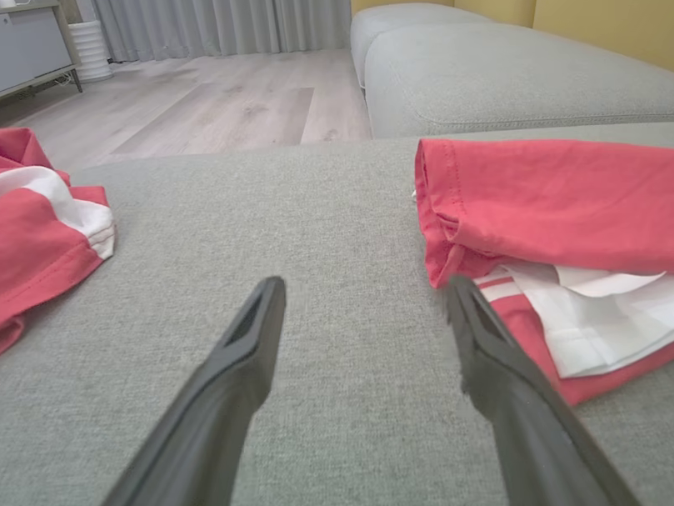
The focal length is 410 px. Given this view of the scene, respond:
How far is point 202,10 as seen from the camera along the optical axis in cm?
327.6

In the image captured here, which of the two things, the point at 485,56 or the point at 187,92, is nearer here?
the point at 485,56

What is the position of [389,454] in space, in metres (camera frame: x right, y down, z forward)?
(0.019, 0.074, 0.147)

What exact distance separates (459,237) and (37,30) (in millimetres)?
2855

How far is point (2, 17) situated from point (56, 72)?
1.307 feet

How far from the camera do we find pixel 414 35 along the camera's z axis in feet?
3.795

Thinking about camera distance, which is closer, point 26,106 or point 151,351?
point 151,351

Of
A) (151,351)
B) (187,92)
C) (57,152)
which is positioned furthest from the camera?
(187,92)

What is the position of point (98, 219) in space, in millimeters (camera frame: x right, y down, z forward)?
(-155, -22, 274)

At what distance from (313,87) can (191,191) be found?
2106 millimetres

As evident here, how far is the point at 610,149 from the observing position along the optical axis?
217 millimetres

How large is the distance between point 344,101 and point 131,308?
1.929 m

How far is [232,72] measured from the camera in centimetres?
276.8

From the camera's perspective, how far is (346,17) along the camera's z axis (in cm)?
325.8

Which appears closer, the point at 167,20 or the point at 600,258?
the point at 600,258

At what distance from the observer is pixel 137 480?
5.7cm

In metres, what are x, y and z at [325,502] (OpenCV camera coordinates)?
(-0.004, 0.086, 0.138)

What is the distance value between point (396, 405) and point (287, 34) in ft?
12.182

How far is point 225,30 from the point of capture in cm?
335.2

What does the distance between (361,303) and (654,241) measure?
14.0cm

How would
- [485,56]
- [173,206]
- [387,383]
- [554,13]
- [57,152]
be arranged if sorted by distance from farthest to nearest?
[57,152] > [554,13] > [485,56] > [173,206] > [387,383]

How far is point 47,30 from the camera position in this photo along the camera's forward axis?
7.468 feet

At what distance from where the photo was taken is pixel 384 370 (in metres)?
0.173
